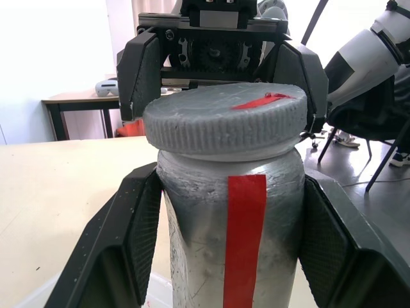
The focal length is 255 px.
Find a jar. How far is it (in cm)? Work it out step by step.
Location: (230, 257)
Edges: (165, 195), (303, 195)
Apparent size = 303 - 165 = 138 px
Physical size ~ 4.3 cm
Distance from the camera = focal length * physical size / apparent size = 255 * 4.3 / 138 = 7.9 cm
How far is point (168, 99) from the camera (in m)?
0.09
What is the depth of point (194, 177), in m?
0.07
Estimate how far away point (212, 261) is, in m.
0.08
